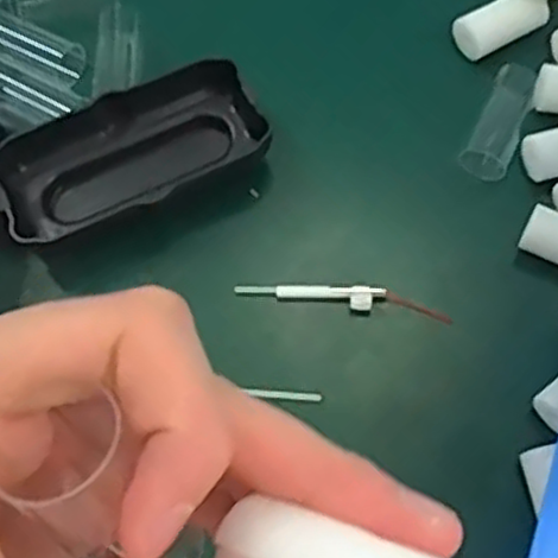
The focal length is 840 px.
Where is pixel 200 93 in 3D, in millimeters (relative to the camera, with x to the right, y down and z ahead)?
(-34, -81, 365)

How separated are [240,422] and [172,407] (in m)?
0.019

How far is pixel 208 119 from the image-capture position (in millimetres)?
371

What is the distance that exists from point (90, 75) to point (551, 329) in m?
0.232

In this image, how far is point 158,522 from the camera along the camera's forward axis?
0.131 meters

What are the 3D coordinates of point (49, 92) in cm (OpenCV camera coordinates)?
(-10.5, -8.6, 38.8)

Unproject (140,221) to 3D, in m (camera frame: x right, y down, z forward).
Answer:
(-0.056, -0.024, 0.345)

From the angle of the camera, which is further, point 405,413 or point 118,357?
point 405,413

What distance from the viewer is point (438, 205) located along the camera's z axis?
1.201ft

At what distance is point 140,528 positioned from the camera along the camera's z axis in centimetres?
13.0

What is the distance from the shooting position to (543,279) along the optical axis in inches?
13.46

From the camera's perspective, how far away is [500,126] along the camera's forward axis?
1.165 ft

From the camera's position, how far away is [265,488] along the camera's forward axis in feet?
0.467

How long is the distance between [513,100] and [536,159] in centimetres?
2.8

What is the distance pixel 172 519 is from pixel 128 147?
0.853ft

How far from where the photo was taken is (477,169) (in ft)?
1.160

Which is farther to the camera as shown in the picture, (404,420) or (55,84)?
(55,84)

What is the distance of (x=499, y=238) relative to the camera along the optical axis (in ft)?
1.163

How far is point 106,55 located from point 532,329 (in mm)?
223

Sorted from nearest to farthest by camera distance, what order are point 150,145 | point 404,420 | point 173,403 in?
point 173,403 → point 404,420 → point 150,145

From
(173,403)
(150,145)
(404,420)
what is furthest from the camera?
(150,145)

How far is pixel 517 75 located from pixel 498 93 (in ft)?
0.039
